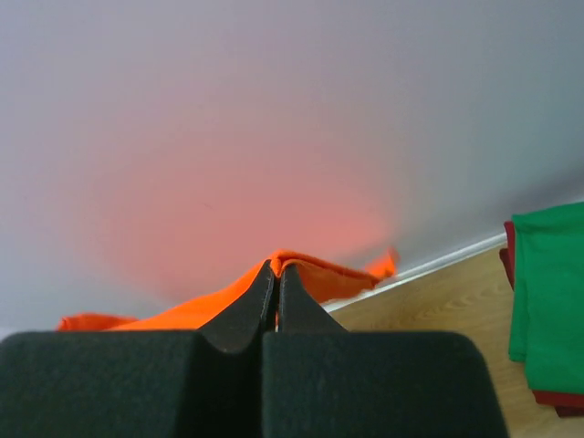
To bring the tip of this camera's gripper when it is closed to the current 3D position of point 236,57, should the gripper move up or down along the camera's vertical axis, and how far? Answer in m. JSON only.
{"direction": "up", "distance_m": 0.165}

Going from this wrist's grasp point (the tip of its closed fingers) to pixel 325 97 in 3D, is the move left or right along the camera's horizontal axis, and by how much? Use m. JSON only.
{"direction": "right", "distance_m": 0.036}

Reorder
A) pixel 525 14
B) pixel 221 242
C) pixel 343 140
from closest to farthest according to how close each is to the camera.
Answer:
pixel 525 14
pixel 343 140
pixel 221 242

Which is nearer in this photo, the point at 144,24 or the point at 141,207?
the point at 144,24

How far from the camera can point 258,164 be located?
0.42 m

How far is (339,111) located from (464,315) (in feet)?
1.11

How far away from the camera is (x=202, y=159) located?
41.1 cm

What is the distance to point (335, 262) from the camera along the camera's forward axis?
584 mm

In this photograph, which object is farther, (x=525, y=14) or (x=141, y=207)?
(x=141, y=207)

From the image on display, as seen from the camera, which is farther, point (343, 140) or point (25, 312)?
point (25, 312)

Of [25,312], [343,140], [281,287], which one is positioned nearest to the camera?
[281,287]

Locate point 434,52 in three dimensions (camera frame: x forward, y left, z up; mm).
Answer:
(313, -124, 148)

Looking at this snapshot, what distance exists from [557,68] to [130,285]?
68.0cm

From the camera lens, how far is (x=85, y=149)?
1.303ft

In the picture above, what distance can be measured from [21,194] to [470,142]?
1.811ft

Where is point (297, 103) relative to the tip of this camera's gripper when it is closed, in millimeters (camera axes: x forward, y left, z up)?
(205, -9, 136)

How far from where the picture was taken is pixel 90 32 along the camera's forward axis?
0.30m

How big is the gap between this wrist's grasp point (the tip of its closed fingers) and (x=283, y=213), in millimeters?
342

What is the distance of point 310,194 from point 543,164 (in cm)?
27.8

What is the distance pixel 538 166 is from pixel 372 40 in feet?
0.88

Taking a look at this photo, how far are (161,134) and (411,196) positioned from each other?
0.31 metres

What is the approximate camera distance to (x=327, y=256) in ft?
1.88

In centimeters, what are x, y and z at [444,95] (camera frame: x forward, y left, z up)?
(34.6, -14.6, 12.2)

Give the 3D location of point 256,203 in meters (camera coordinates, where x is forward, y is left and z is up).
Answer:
(0.474, 0.050, 0.022)

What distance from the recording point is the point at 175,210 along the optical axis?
0.48m

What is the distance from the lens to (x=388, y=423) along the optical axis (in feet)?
0.10

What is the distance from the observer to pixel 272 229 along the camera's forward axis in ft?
1.70
